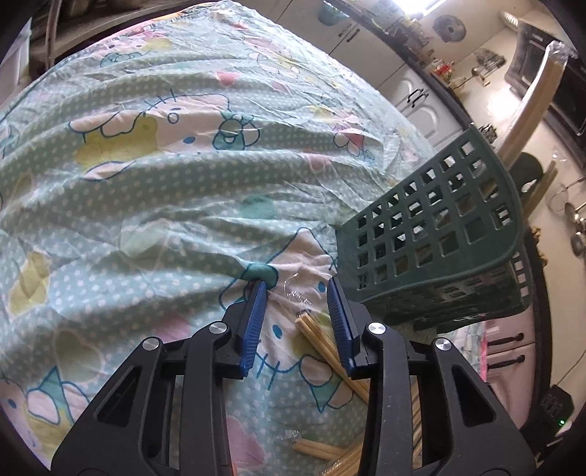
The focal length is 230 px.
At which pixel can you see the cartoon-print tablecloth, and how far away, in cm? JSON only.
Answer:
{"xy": [165, 190], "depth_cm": 10.2}

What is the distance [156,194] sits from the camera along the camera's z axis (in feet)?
0.323

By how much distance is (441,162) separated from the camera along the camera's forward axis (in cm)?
10.0

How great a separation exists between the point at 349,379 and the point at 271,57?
35.0cm

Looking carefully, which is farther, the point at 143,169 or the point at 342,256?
the point at 342,256

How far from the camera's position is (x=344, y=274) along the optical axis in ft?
0.468

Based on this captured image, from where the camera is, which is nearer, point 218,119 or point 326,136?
point 218,119

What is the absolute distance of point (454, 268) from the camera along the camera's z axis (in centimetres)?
7.5

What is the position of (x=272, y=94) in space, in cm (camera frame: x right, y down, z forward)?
(-2.0, -13.5, 18.9)

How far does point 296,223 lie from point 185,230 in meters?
0.069

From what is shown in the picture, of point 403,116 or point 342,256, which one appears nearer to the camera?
point 342,256

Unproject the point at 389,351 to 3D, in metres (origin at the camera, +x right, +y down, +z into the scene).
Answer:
(0.032, 0.039, 0.063)

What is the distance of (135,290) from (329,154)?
179 millimetres

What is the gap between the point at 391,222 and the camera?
0.406 ft

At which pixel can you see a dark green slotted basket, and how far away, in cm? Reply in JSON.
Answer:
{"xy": [440, 249], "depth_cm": 8.6}

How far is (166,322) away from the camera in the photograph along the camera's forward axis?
3.20 inches

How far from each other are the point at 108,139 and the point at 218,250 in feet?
0.310

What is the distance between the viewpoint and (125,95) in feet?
0.333

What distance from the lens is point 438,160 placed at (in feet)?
0.332
